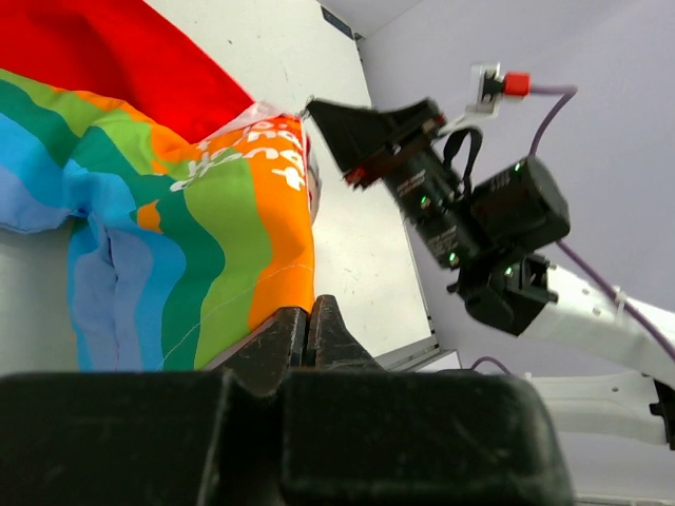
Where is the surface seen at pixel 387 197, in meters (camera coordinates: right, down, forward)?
(0.116, -0.119, 0.829)

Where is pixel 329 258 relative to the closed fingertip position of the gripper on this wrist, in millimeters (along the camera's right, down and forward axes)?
(5, -14, 478)

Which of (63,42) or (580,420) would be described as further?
(580,420)

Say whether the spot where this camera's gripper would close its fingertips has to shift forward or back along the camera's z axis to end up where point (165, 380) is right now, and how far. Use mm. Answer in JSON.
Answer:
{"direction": "back", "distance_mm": 115}

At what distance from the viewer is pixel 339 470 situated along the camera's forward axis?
0.098ft

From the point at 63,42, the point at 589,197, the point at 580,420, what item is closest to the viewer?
the point at 63,42

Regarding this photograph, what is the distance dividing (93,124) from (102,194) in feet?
0.250

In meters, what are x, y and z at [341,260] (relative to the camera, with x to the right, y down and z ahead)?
(0.018, 0.006, 0.651)

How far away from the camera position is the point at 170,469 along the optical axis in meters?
0.031

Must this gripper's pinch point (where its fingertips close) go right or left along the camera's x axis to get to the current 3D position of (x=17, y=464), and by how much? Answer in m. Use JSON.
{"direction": "left", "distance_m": 0.018}

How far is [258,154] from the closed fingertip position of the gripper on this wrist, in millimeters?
110

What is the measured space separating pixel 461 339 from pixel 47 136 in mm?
786

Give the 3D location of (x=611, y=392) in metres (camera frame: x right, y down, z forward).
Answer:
(0.305, 0.147, 0.444)

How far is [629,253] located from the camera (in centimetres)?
68.6

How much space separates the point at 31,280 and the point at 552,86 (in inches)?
32.74

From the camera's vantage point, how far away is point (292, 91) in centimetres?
67.3

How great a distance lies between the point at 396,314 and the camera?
736 mm

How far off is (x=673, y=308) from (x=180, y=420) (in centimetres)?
84.0

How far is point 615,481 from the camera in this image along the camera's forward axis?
2.281 feet

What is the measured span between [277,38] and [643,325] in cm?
64.1

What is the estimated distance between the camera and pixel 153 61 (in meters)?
0.395

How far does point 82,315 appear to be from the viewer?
30.8 cm

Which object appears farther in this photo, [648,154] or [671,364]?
[648,154]

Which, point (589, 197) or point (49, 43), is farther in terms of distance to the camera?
point (589, 197)

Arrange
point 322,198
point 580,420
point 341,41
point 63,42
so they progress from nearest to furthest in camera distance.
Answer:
point 63,42, point 580,420, point 322,198, point 341,41

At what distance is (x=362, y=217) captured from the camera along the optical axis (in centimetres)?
73.5

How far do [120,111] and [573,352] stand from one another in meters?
0.789
